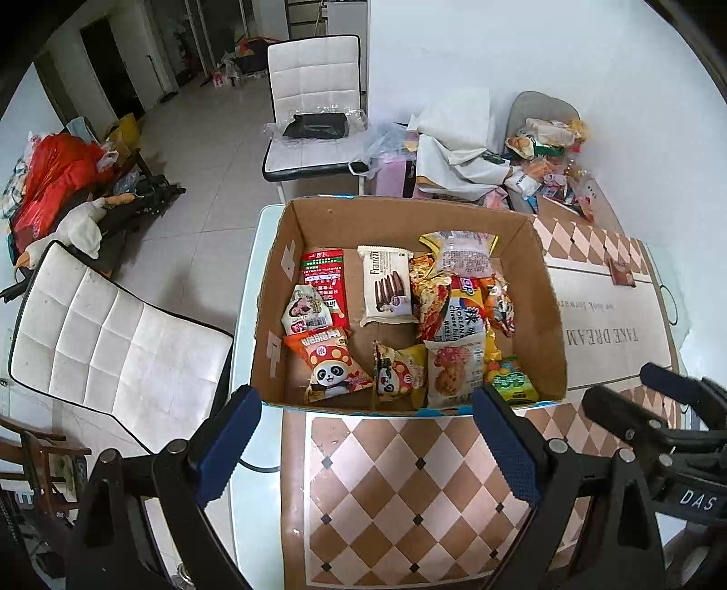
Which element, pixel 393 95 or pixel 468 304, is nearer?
pixel 468 304

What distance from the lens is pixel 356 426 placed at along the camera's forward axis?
1.063 feet

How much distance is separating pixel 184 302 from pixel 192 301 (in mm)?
50

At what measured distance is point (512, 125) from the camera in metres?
0.835

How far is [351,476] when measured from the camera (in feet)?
0.984

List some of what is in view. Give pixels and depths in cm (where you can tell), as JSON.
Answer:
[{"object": "open cardboard box", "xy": [552, 313], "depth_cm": 27.6}, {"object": "small brown pack", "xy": [621, 273]}, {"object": "red pack", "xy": [325, 279], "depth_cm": 38.0}, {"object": "white Franzzi wafer pack", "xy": [386, 286], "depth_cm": 35.9}]

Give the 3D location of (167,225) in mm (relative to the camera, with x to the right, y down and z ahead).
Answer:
(-1187, -499, 1318)

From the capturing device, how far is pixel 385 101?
86.5 centimetres

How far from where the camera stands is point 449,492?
0.950 ft

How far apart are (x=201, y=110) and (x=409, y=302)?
3081mm

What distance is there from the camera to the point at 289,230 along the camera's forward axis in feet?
1.105

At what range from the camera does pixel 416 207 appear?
32.8cm

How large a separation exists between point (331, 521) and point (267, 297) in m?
0.287

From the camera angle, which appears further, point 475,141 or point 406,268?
point 475,141

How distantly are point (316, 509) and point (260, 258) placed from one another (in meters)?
0.376

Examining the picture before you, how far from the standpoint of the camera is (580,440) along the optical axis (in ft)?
0.995

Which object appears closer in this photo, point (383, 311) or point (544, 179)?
point (383, 311)

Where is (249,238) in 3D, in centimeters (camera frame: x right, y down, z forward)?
(-57.3, -35.1, 127.2)
